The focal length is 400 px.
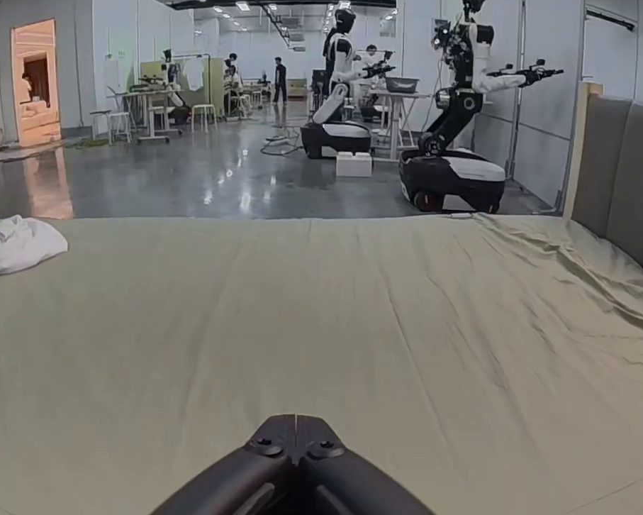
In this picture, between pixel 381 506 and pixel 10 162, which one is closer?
pixel 381 506

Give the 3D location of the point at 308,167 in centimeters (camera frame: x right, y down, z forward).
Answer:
(-11.7, -85.4, 374.0)

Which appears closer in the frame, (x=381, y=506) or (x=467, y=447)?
(x=381, y=506)

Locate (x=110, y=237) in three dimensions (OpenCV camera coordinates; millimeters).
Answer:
(-466, -42, 813)

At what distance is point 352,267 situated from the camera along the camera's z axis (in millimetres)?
715

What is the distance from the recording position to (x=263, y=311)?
0.569 metres

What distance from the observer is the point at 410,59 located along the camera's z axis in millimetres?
5033

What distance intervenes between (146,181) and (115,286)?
3.151 metres

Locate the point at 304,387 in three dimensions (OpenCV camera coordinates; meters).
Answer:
(-0.018, 0.144, 0.431)

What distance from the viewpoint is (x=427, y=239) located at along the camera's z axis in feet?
2.757

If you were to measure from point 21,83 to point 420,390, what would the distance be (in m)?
7.952

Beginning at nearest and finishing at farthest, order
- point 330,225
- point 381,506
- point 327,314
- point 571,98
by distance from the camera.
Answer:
point 381,506 → point 327,314 → point 330,225 → point 571,98

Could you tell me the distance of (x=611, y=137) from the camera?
0.777 m

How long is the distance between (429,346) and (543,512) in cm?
25.9

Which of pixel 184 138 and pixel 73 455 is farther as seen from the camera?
pixel 184 138

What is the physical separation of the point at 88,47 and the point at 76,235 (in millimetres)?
6440

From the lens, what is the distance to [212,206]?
2.732 m

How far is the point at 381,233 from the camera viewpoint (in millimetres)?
873

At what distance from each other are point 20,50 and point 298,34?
16.448 ft

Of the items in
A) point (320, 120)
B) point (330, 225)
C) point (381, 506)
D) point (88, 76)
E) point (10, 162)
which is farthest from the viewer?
point (88, 76)

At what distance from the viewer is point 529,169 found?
2.895 m

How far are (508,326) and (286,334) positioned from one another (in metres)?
0.317

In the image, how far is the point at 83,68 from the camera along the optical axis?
537.6 centimetres
